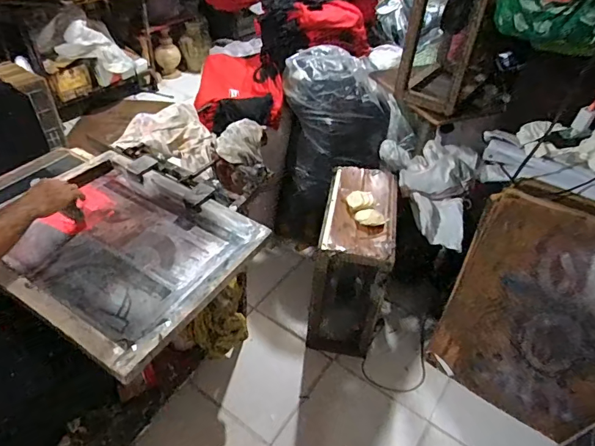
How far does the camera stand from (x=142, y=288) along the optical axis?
0.965 metres

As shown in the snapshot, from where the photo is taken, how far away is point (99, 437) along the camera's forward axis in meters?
1.281

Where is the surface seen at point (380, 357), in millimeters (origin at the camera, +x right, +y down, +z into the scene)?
(336, 540, 1754)

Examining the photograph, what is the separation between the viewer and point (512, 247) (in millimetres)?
1361

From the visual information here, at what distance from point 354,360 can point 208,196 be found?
928mm

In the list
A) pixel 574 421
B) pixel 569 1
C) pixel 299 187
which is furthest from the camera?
pixel 299 187

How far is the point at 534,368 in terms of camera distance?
4.817 feet

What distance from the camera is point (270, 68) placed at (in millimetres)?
1974

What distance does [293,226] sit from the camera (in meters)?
2.110

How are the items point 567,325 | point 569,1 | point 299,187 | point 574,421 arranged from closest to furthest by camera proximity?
point 569,1 → point 567,325 → point 574,421 → point 299,187

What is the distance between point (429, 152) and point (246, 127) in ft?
2.897

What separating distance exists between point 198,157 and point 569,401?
57.73 inches

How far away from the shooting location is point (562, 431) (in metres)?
1.504

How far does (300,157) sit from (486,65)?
2.767 feet

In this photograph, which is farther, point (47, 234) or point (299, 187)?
point (299, 187)

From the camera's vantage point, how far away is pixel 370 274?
1597 millimetres

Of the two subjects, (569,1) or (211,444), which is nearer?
(569,1)

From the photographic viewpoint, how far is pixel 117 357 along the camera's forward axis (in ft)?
2.640

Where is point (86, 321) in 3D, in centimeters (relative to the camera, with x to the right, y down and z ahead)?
(-42.7, 20.0, 88.2)

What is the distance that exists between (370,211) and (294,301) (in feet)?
4.220

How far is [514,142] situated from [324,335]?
0.978 m

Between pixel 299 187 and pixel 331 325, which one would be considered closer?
pixel 331 325

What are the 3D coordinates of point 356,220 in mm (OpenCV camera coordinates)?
(199, -9, 1471)
